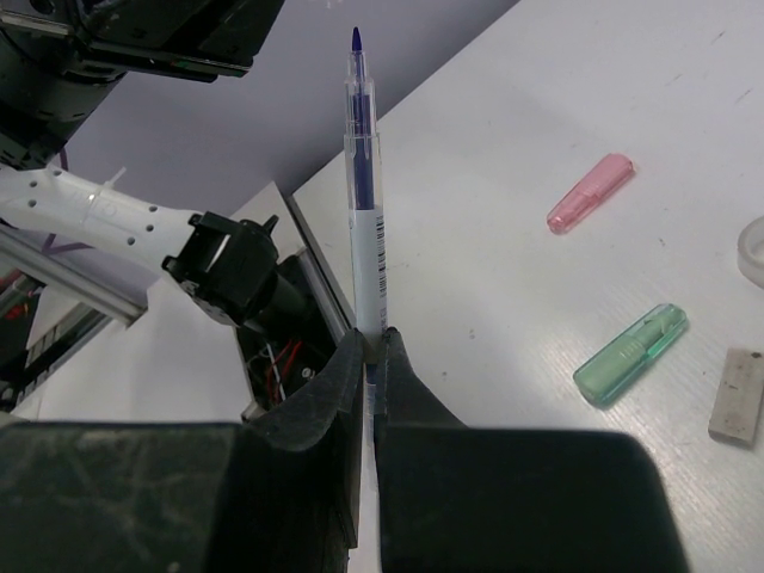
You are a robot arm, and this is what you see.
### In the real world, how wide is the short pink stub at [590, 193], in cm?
2.7 cm.

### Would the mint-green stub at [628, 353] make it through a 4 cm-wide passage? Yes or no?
Yes.

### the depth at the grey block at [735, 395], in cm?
26.4 cm.

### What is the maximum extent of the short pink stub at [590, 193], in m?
0.086 m.

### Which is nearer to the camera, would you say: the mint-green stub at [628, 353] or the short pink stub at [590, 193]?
The mint-green stub.

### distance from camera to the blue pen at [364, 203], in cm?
12.7 cm.

